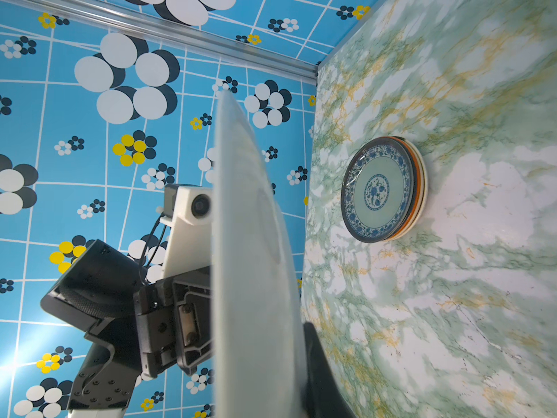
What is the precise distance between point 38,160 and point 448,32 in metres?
0.804

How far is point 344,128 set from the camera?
0.490 metres

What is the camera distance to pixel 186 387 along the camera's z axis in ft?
2.193

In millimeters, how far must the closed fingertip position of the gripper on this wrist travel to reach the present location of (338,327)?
421

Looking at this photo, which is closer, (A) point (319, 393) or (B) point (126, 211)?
(A) point (319, 393)

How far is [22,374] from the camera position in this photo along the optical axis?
558mm

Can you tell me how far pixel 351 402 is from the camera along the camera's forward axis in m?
0.414

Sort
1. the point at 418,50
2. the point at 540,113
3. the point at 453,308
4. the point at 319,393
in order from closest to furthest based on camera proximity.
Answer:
the point at 319,393
the point at 540,113
the point at 453,308
the point at 418,50

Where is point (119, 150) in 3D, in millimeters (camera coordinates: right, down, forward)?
(-393, -135, 574)

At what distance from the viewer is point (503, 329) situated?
0.224 m

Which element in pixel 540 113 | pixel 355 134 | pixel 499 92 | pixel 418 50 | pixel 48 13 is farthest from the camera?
pixel 48 13

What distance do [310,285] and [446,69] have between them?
46.1cm

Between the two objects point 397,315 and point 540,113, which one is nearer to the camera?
point 540,113

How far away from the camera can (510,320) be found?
0.722 ft

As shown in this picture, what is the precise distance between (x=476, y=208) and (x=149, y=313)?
13.02 inches

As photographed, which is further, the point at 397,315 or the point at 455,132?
the point at 397,315

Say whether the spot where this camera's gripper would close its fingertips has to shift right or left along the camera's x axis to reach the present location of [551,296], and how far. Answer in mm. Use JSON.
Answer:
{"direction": "right", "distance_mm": 228}

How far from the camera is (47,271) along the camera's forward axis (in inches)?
21.77

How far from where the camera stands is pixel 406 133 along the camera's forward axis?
0.341 m

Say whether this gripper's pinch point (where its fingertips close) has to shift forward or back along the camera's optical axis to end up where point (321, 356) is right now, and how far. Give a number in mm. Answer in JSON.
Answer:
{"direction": "back", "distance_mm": 20}

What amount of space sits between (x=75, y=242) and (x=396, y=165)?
0.707m

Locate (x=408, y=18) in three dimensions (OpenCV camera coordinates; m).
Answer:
(0.198, -0.271, 0.350)

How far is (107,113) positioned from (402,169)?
0.652 meters

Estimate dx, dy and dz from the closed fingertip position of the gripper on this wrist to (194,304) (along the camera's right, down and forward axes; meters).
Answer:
(-0.067, 0.022, 0.091)

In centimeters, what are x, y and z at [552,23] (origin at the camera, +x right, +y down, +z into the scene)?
(24.3, -15.5, 20.3)

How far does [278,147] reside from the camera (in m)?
0.694

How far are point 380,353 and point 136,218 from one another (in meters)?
0.600
